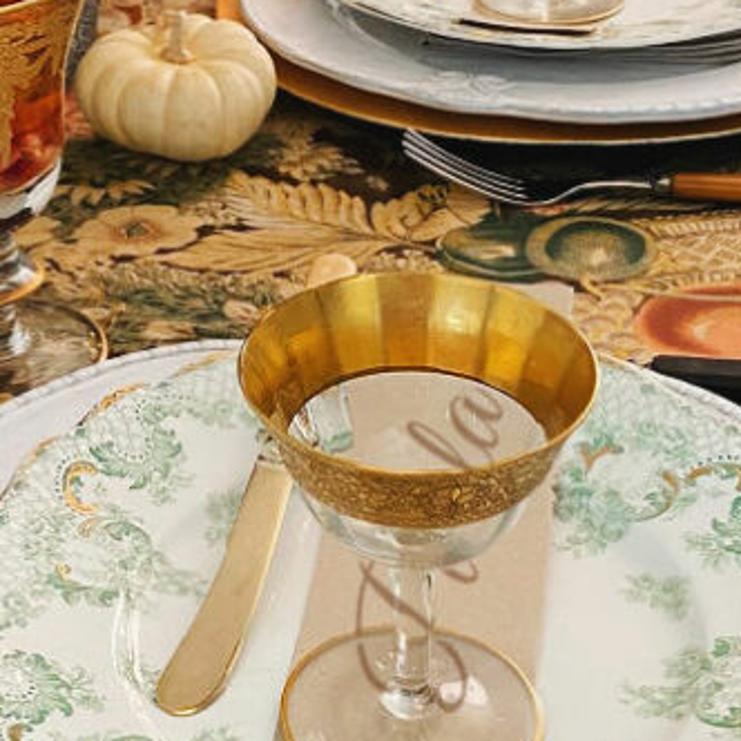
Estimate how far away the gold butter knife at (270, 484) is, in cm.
59.5
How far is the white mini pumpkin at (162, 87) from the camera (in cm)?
93.5
